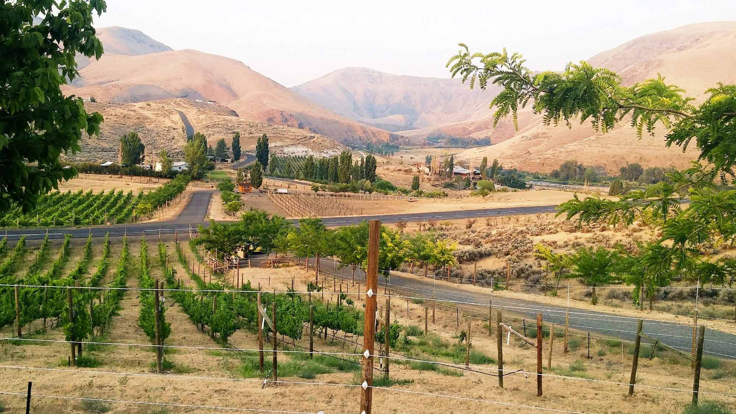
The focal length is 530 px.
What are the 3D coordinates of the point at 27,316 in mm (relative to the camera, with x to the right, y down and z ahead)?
(-9290, 2993, 14555)

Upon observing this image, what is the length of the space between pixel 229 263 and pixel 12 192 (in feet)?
87.8

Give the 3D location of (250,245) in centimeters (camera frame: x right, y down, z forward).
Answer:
(-810, 264, 3669)

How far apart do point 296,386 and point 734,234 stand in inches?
291

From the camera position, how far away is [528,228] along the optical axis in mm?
42062

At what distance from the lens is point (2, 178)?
5512mm

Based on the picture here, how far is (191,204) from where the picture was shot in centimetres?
5931

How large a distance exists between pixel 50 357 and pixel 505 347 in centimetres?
1223

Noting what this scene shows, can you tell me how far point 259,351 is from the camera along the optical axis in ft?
36.4

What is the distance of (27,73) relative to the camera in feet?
17.0

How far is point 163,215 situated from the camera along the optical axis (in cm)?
5162

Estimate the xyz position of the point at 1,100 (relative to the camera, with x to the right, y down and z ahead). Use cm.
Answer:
(-354, -103, 517)

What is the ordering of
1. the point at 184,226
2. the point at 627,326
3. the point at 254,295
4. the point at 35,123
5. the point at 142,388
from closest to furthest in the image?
1. the point at 35,123
2. the point at 142,388
3. the point at 627,326
4. the point at 254,295
5. the point at 184,226

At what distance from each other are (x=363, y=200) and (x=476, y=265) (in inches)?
1586

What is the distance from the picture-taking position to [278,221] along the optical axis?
3584cm

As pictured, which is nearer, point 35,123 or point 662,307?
point 35,123

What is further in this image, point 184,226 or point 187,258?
point 184,226

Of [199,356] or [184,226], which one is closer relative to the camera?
[199,356]

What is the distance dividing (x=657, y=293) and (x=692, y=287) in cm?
341

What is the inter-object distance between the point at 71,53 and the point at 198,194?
6406 centimetres

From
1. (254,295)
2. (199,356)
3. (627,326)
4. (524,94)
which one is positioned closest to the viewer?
(524,94)

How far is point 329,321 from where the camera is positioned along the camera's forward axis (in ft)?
50.3

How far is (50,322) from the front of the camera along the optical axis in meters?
17.0
